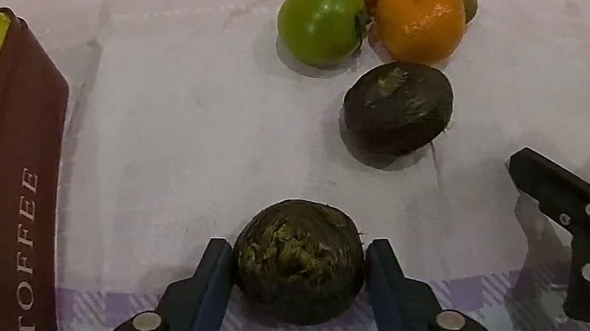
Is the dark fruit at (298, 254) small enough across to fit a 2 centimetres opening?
no
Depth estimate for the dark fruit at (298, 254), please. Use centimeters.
10.2 centimetres
